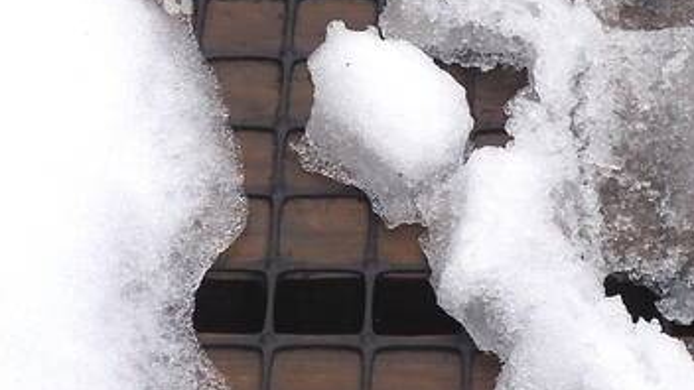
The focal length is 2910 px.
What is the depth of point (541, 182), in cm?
91.4
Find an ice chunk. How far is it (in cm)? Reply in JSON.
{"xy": [383, 117], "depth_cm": 92.6}
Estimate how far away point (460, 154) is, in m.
0.924
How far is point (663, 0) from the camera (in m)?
0.966
